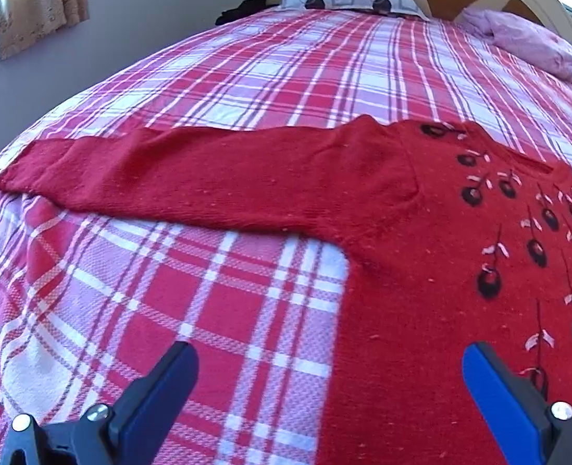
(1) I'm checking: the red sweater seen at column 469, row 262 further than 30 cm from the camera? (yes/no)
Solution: No.
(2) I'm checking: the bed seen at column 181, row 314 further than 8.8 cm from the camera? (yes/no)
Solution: Yes.
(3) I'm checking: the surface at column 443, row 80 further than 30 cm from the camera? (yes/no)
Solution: Yes.
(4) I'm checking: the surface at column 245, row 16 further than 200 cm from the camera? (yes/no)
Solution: No.
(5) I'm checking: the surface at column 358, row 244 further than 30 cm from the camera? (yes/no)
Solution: No.
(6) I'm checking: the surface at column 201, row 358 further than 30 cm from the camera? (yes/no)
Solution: No.
